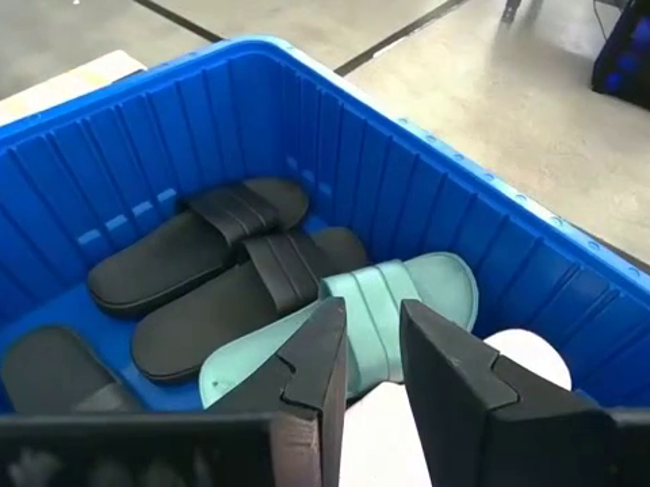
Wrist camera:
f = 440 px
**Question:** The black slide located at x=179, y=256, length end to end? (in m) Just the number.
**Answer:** 0.262

